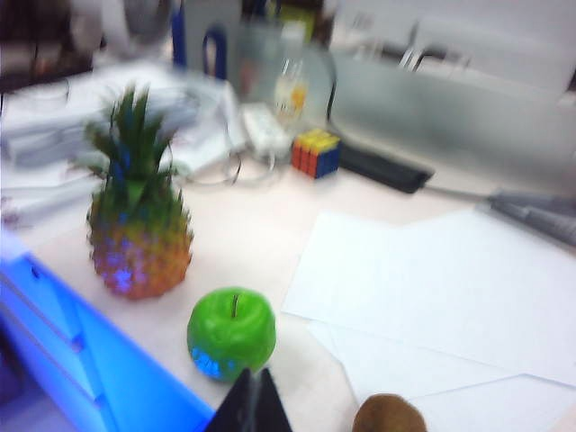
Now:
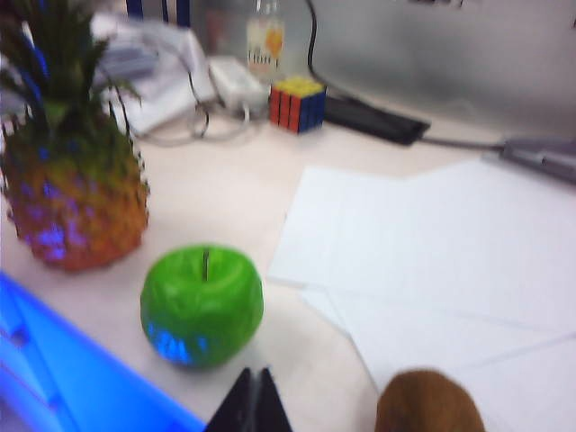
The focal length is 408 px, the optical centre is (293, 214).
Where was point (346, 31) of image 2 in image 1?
[362, 86]
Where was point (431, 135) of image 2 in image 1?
[432, 184]
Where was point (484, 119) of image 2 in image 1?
[483, 170]
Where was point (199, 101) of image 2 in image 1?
[232, 149]
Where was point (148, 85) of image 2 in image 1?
[191, 134]
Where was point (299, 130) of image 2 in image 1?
[316, 176]
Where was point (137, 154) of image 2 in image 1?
[186, 210]
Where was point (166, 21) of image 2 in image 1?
[206, 73]
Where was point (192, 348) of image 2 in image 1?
[223, 368]
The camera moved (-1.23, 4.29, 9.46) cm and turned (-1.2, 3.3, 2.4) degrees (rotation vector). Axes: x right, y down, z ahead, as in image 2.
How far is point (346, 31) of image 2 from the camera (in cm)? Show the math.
Same point in image 1: (362, 86)
Lens distortion: small
Corrected for the turn = (362, 86) rotated by (1.2, -3.3, -2.4) degrees = (333, 75)
Disparity in y = 75 - 31 = 44 px
Pixels from centre = 75 - 214 = -139 px
Depth = (focal length * move down - pixels from centre * move ahead) / disparity = (408 * 4.29 - (-139) * 9.46) / 44 = (1750.32 - (-1314.94)) / 44 = 3065.26 / 44 = 69.7 cm
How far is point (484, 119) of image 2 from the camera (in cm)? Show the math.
Same point in image 1: (483, 170)
Lens distortion: small
Corrected for the turn = (483, 170) rotated by (1.2, -3.3, -2.4) degrees = (453, 155)
Disparity in y = 155 - 119 = 36 px
Pixels from centre = 155 - 214 = -59 px
Depth = (focal length * move down - pixels from centre * move ahead) / disparity = (408 * 4.29 - (-59) * 9.46) / 36 = (1750.32 - (-558.14)) / 36 = 2308.46 / 36 = 64.1 cm
